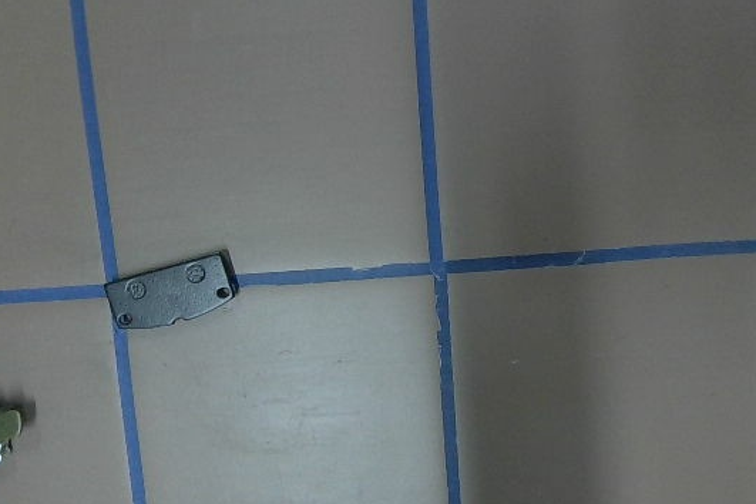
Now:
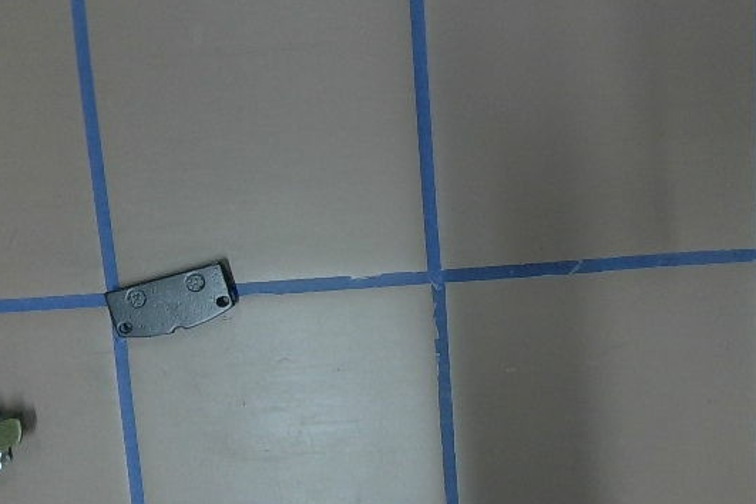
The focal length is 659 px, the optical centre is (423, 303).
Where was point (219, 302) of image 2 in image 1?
[220, 293]
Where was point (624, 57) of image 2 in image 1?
[628, 45]
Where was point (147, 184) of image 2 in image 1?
[146, 174]
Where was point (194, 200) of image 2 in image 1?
[194, 190]
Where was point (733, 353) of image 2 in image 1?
[738, 345]
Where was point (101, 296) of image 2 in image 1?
[101, 288]
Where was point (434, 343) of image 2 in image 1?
[436, 335]
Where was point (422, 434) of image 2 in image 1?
[423, 427]
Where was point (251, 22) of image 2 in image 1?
[251, 9]
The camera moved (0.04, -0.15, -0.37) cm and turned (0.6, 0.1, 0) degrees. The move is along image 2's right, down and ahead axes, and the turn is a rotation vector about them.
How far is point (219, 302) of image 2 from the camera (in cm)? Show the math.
Match in image 1: (220, 293)
Lens distortion: small
With the camera's turn undone = (220, 293) rotated by (-0.6, -0.1, 0) degrees = (219, 300)
Shift in y = 300 - 302 = -2 px, too small to triangulate
Estimated depth ≈ 48.0 cm
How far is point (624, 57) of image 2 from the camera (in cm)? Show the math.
Match in image 1: (628, 45)
Lens distortion: small
With the camera's turn undone = (628, 45) rotated by (-0.6, -0.1, 0) degrees = (626, 53)
Shift in y = 53 - 57 = -4 px, too small to triangulate
Estimated depth ≈ 47.0 cm
